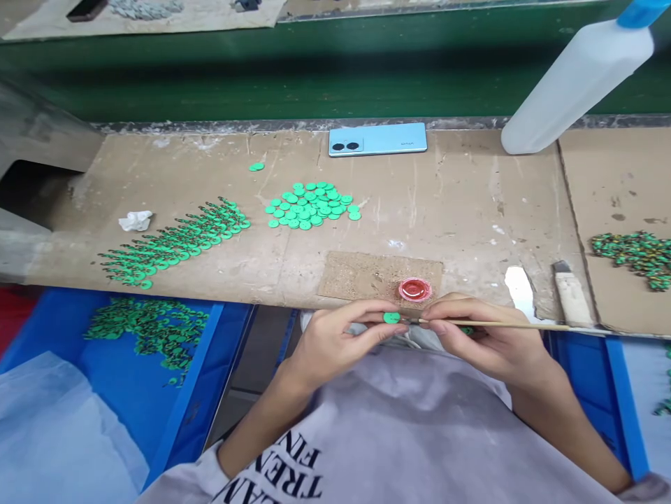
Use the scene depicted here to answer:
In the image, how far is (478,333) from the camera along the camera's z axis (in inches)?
7.52

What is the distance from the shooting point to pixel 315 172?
37.5cm

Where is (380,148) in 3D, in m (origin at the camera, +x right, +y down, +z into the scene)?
(0.075, -0.224, 0.360)

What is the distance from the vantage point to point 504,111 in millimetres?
358

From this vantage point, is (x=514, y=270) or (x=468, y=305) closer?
(x=468, y=305)

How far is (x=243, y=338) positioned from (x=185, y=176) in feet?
1.534

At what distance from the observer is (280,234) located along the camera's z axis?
351mm

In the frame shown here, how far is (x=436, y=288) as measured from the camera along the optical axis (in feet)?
0.947

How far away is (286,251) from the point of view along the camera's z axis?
341mm

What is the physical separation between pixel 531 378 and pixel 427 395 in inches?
7.21

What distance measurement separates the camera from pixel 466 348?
166mm

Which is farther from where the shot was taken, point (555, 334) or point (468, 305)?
point (555, 334)

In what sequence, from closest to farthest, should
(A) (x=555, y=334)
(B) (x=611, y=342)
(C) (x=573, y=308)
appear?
(C) (x=573, y=308) < (B) (x=611, y=342) < (A) (x=555, y=334)

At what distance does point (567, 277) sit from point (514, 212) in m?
0.131

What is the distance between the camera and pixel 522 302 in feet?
0.879

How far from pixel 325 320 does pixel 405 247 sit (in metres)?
0.179

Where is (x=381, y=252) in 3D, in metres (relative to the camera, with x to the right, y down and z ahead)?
(0.066, 0.002, 0.315)

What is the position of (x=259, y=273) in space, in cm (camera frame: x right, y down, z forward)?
(-11.2, 4.2, 33.9)

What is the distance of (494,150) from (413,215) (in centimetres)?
19.4

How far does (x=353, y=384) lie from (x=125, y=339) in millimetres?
595

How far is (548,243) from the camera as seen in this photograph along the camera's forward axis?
0.284m

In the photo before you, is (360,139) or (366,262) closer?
(366,262)

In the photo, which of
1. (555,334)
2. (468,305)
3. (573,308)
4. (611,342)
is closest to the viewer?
(468,305)
